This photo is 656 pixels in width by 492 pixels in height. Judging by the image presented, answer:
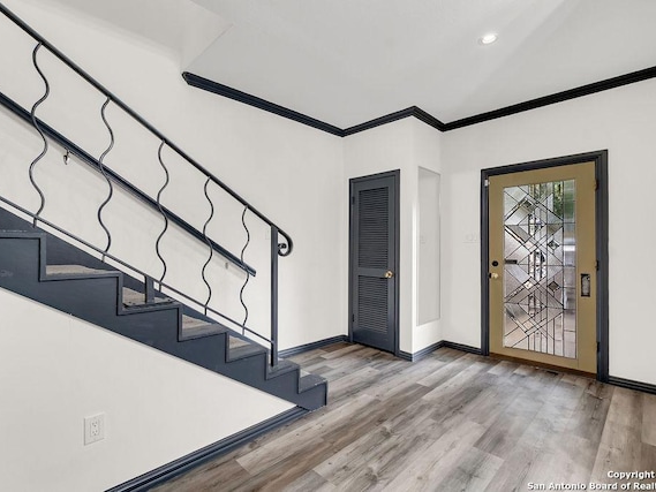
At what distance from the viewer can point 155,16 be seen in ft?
7.88

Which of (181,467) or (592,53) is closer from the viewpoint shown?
(181,467)

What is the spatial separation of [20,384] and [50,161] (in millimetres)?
1526

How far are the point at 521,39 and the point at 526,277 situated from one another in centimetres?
218

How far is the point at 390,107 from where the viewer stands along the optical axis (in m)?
3.56

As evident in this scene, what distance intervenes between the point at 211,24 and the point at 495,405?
11.6ft

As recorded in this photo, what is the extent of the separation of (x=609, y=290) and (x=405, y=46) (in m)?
2.75

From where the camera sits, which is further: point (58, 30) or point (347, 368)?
point (347, 368)

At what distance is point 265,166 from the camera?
340 centimetres

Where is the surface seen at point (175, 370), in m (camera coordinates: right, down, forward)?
(-0.80, 0.65, 1.71)

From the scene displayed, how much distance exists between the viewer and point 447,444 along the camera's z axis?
82.5 inches

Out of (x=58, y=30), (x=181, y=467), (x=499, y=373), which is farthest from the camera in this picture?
(x=499, y=373)

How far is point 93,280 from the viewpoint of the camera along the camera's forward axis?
1410 millimetres

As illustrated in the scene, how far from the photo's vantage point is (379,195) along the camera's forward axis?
3.88m

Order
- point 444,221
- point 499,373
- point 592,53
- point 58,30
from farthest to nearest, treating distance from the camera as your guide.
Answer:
1. point 444,221
2. point 499,373
3. point 592,53
4. point 58,30

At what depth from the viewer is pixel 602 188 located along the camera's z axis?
3090mm

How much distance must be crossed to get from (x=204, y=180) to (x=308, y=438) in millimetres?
2196

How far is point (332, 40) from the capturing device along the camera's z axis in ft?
7.88

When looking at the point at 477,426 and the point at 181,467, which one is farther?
the point at 477,426

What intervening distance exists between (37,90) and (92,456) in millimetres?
2242

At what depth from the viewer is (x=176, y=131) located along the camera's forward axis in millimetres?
2753

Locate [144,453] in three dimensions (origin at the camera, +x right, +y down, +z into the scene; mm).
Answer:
(-911, 1029, 1620)

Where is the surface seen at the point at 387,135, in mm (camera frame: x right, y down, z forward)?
(668, -1246, 3793)
